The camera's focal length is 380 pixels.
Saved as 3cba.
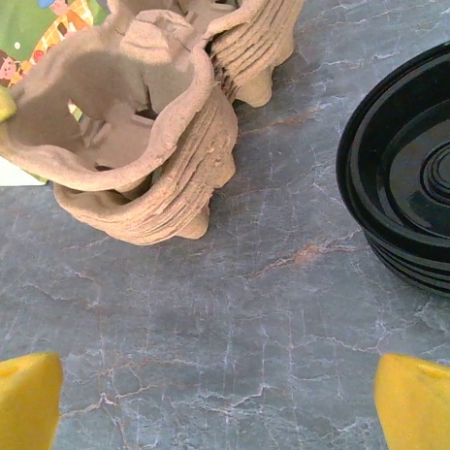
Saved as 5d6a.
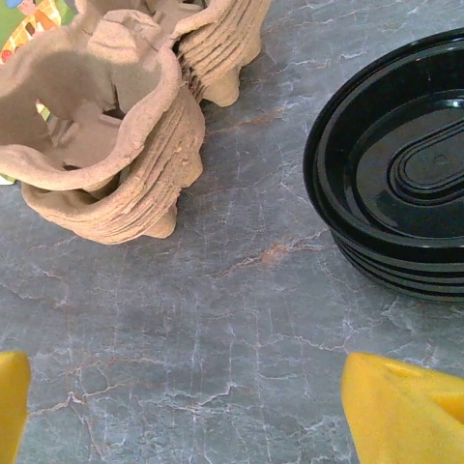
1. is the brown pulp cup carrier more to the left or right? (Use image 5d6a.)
left
